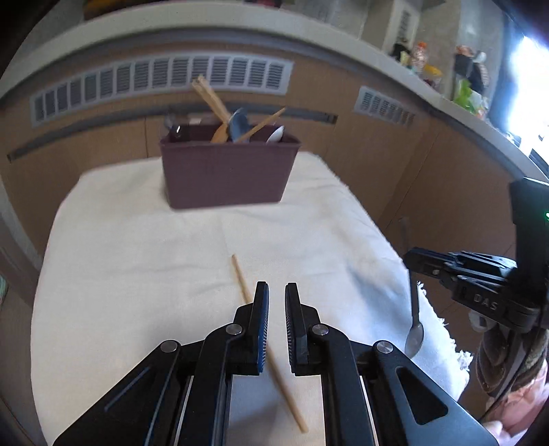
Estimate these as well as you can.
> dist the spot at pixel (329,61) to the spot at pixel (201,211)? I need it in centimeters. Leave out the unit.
41.9
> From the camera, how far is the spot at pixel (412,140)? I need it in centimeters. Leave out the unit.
59.4
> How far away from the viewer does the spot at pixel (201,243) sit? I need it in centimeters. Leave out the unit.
25.7
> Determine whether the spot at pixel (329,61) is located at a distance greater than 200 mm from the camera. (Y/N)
Y
